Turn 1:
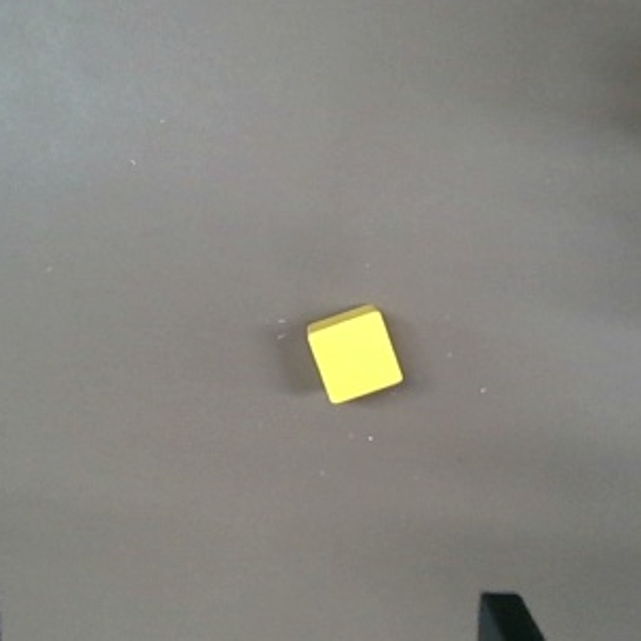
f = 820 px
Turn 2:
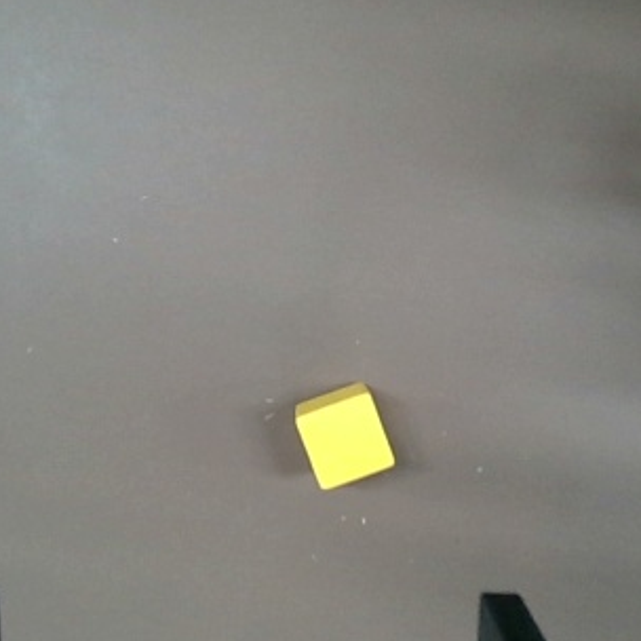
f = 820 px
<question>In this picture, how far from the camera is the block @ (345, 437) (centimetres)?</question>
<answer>roughly 50.7 cm</answer>
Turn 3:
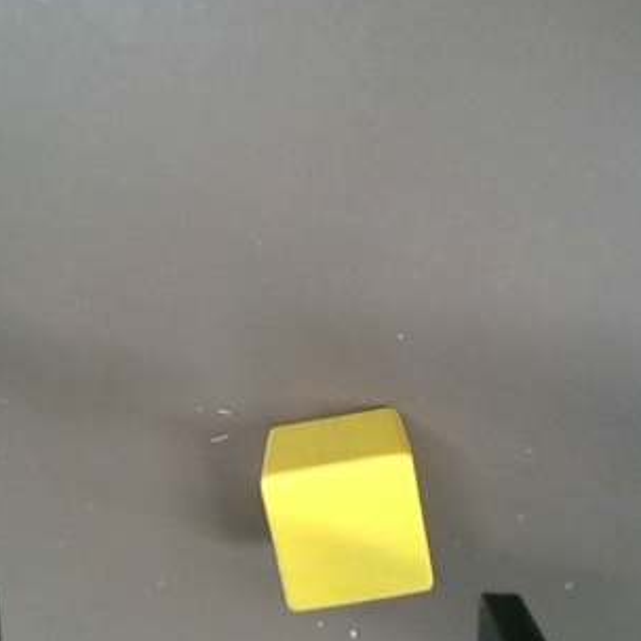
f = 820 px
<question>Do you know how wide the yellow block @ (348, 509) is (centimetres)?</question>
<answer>roughly 4.9 cm</answer>
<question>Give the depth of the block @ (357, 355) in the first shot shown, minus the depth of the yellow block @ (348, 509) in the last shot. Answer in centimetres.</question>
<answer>26.6 cm</answer>
